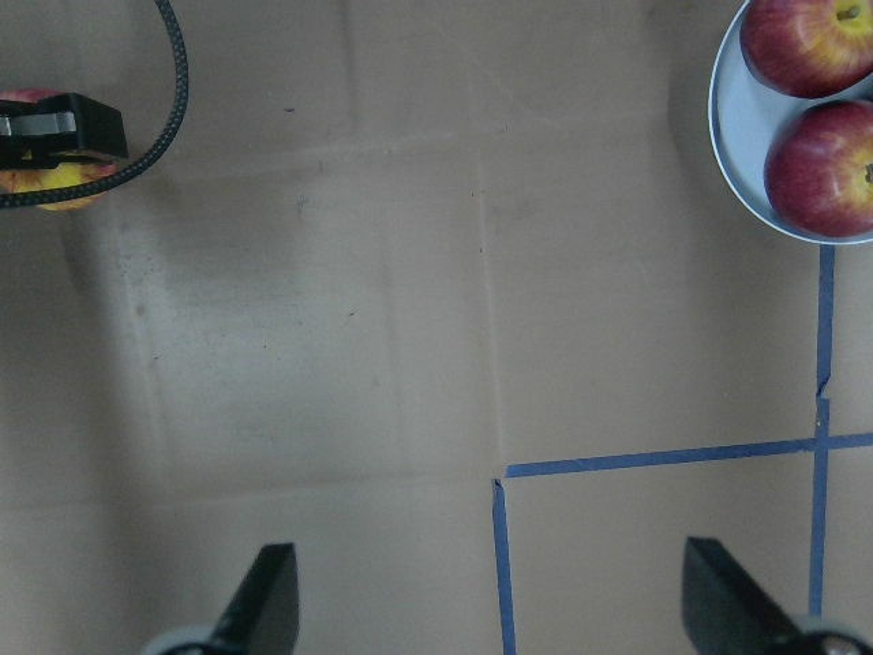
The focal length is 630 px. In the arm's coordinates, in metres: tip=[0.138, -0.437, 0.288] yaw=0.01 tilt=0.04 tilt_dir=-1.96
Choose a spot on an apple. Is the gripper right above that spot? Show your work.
Apple: at (820, 157)
Going straight down, the gripper lands at: (466, 351)
Offset right in the picture: about 0.198 m
Offset up in the picture: about 0.120 m
Picture right, in the arm's axes = (cos(yaw), sin(yaw)) = (cos(0.01), sin(0.01)) = (1.000, 0.010)
Picture up, in the arm's axes = (-sin(yaw), cos(yaw)) = (-0.010, 1.000)
Move = offset right * picture right + offset up * picture up = 0.198 * (1.000, 0.010) + 0.120 * (-0.010, 1.000) = (0.197, 0.122) m
Target = tip + move = (0.138, -0.437) + (0.197, 0.122) = (0.335, -0.315) m
Distance to move = sqrt(0.197^2 + 0.122^2) = 0.232 m
Lined up (within 0.02 m)? 0.232 >= 0.02, so no
